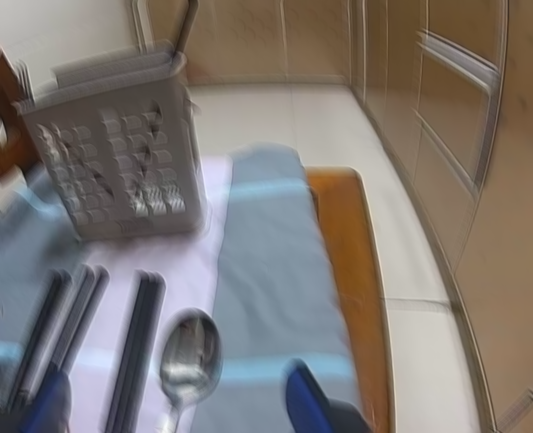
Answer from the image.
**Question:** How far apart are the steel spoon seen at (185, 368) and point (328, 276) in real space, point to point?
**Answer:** About 13.0 centimetres.

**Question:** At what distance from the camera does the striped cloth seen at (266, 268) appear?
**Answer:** About 30.4 centimetres.

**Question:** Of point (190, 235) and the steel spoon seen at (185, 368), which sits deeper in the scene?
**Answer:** Point (190, 235).

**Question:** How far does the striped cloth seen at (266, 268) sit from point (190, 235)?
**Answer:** About 9.0 centimetres.

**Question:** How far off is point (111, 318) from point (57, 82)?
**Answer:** About 23.9 centimetres.

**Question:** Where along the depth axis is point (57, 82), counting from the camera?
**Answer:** About 32.4 centimetres.

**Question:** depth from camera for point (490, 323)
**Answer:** About 62.4 centimetres.

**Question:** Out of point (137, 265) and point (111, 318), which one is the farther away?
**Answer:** Point (137, 265).

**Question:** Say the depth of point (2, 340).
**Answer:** About 25.1 centimetres.

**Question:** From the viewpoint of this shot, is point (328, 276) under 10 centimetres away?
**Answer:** No.

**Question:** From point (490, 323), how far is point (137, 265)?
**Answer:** About 64.5 centimetres.

